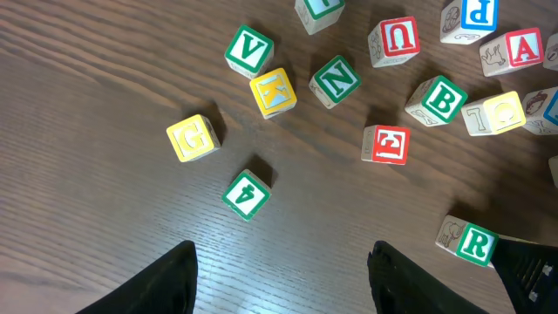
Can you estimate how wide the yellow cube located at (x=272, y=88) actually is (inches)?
1.2 in
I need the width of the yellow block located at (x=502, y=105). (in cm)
2.9 cm
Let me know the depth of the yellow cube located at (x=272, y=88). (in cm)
22.6 cm
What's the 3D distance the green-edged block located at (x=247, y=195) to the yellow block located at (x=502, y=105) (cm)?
22.3 cm
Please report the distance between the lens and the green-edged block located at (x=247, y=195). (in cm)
22.8 cm
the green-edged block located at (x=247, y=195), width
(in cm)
2.9 cm
